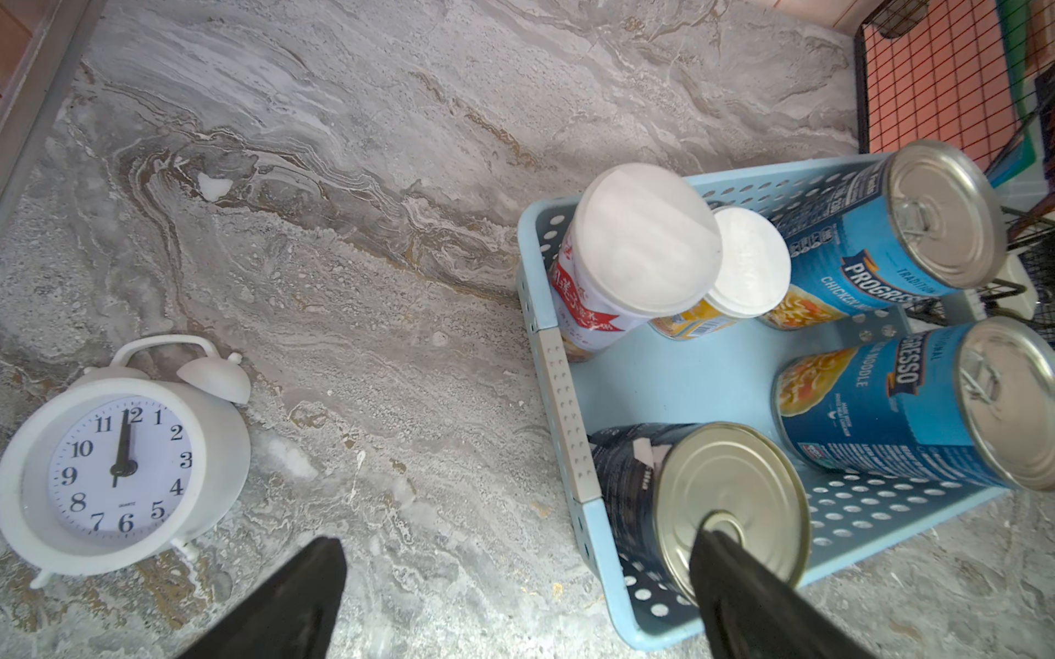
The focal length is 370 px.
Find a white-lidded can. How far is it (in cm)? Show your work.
Pixel: (635, 266)
Edge pixels: (590, 185), (656, 317)
Apparent span = √((656 - 590)² + (317 - 185)²) = 148 px
Actual span ≈ 5.9 cm
Depth = focal length · actual span / apparent span = 370 · 5.9 / 148 = 14.8 cm
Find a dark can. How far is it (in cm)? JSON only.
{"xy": [683, 476], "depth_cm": 15.3}
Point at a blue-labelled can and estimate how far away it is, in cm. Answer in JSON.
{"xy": [936, 406], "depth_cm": 19.0}
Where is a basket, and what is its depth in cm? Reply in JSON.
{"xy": [701, 380], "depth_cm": 28.0}
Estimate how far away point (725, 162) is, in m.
0.330
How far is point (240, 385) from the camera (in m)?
0.218
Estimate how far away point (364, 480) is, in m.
0.228
